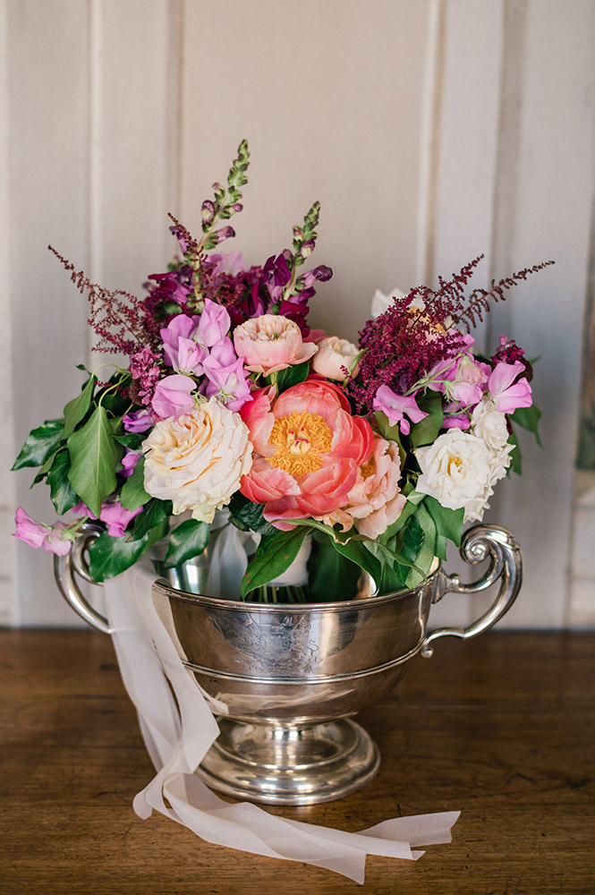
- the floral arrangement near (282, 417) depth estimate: 776 millimeters.
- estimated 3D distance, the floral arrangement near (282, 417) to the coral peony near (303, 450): 30 millimeters.
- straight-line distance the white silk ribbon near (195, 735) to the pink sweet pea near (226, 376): 280 millimeters.
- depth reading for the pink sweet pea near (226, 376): 776 millimeters.
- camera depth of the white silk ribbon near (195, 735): 841 millimeters.
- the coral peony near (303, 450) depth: 765 millimeters.
